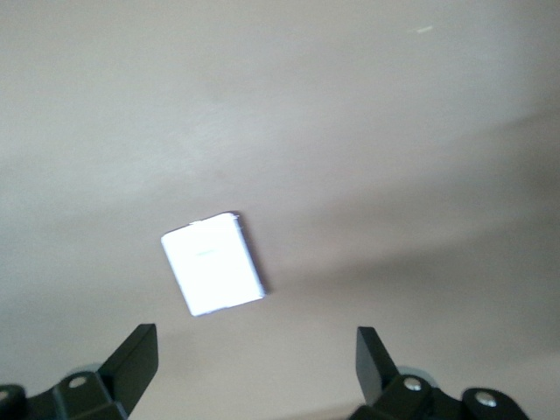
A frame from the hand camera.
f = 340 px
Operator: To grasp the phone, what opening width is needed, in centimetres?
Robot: Maybe 8.5 centimeters.
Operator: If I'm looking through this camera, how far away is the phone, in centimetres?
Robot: Close to 32.7 centimeters.
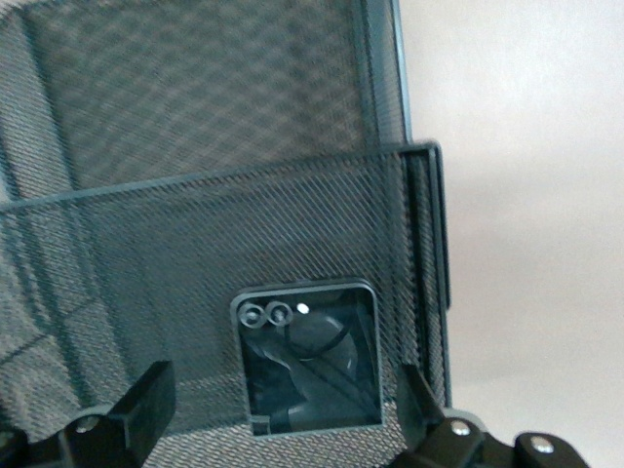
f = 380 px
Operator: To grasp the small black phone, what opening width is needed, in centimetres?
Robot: Maybe 6.8 centimeters.
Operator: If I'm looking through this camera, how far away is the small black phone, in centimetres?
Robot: Close to 19.2 centimeters.
